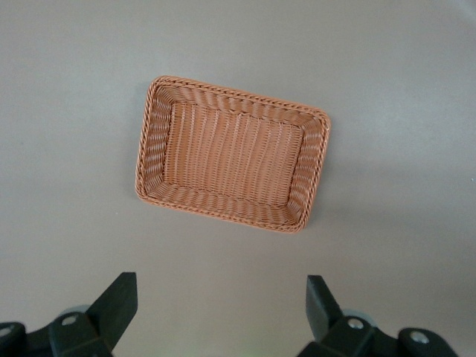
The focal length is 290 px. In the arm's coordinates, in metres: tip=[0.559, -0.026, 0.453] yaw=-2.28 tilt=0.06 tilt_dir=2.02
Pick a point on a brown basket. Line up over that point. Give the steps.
Brown basket: at (149, 160)
Where the gripper would land: (240, 180)
Offset right in the image ≈ -0.178 m
Offset up in the image ≈ 0.050 m
Image right, in the arm's axes = (cos(yaw), sin(yaw)) = (cos(-2.28), sin(-2.28)) = (-0.651, -0.759)
Image up, in the arm's axes = (-sin(yaw), cos(yaw)) = (0.759, -0.651)
Move = offset right × image right + offset up × image up = -0.178 × (-0.651, -0.759) + 0.050 × (0.759, -0.651) = (0.154, 0.103) m
Goal = tip + move = (0.559, -0.026) + (0.154, 0.103) = (0.713, 0.077) m
Distance to move = √(0.154² + 0.103²) = 0.185 m
Lined up to begin with (within 0.02 m)? 0.185 ≥ 0.02, so no
